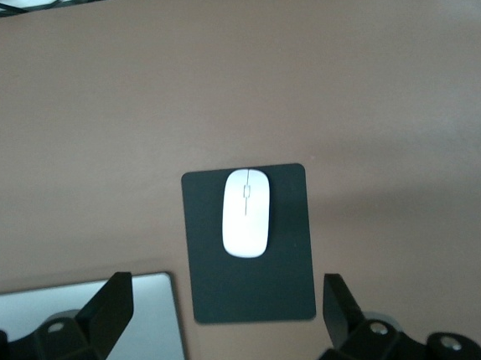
(1) What does the white mouse at pixel (246, 198) measure lengthwise? Report lengths in inches.
Solution: 4.4 inches
(2) 1 inch of clearance, enough for the white mouse at pixel (246, 198)?
Solution: No
(3) Tell me the distance from the viewpoint to the white mouse at pixel (246, 198). Report lengths in inches.
Solution: 15.6 inches
